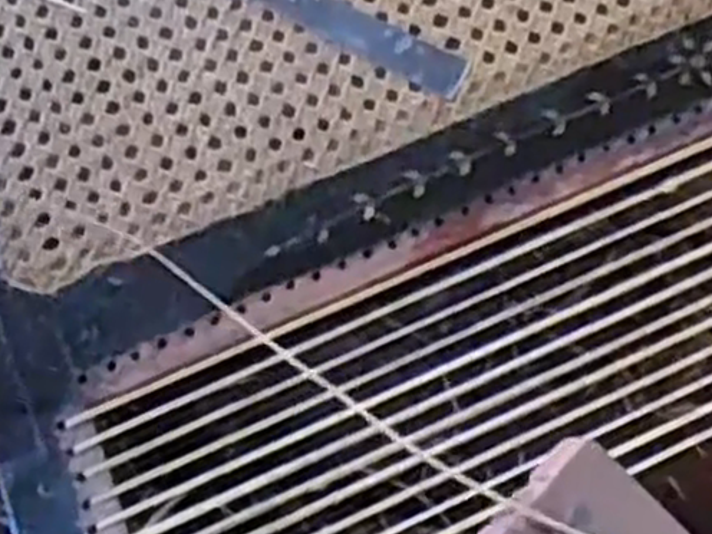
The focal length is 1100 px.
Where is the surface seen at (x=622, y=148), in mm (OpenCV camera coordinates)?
(128, -57, 522)

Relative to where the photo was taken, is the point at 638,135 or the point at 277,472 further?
the point at 638,135

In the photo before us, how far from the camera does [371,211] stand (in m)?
0.52

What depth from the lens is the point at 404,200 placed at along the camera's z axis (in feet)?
1.70

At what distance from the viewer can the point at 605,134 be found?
1.720 feet

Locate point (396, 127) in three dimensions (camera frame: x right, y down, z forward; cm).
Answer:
(2.0, -6.7, 52.9)

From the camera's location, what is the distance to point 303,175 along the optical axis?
1.717 ft

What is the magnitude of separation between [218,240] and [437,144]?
113 mm

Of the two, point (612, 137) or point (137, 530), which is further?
point (612, 137)

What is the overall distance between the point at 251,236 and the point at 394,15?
133 mm

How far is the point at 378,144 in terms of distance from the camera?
52.6 centimetres

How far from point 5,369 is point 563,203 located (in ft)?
0.87

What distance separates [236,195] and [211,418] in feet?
0.34

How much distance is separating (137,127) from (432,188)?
5.70 inches

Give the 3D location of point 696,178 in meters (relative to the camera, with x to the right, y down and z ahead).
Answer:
(0.164, -0.042, 0.519)

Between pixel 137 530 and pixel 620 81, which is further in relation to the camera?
pixel 620 81

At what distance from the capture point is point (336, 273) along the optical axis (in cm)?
50.9

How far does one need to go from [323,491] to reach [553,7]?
26.3 cm

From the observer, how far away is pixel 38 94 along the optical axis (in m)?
0.54

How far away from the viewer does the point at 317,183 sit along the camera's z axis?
20.56 inches

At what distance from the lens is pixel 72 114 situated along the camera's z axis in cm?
53.6
